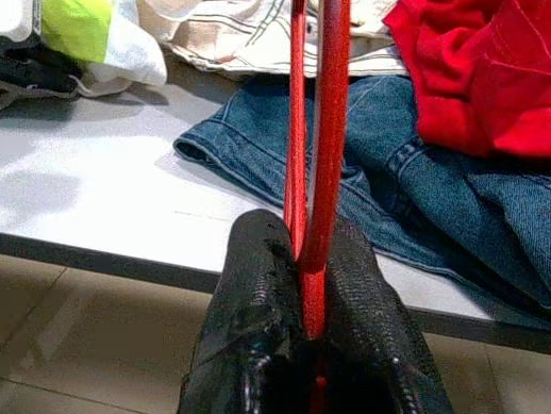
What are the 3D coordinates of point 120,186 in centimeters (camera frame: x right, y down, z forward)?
(-9.3, -1.2, 25.3)

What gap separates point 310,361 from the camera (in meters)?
0.062

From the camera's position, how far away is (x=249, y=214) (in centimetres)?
8.2

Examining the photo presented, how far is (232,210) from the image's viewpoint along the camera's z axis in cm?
24.5

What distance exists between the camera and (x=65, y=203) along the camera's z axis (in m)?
0.236

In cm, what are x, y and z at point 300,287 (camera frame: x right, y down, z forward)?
(0.4, 1.3, 6.7)

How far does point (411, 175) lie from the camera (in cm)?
22.3

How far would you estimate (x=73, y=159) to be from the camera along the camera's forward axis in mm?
271

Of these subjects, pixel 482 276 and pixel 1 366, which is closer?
pixel 482 276

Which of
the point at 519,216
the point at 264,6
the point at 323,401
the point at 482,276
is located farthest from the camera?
the point at 264,6

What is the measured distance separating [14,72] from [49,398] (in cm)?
82.3

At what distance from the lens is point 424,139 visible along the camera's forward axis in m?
0.222

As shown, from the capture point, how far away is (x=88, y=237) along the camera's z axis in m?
0.216

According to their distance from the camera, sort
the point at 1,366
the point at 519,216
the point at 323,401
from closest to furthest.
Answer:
the point at 323,401 < the point at 519,216 < the point at 1,366

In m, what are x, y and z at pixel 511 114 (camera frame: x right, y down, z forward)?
(0.101, -0.040, 0.185)

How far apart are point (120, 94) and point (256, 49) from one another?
12.0 cm

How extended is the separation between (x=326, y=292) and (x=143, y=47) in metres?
0.282

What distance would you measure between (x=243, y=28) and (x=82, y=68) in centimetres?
14.6

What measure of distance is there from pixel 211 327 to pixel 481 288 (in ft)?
0.600

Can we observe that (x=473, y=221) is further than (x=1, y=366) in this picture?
No

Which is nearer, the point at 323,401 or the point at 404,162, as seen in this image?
the point at 323,401

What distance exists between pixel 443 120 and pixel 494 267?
7.6 cm

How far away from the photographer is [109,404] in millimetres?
868
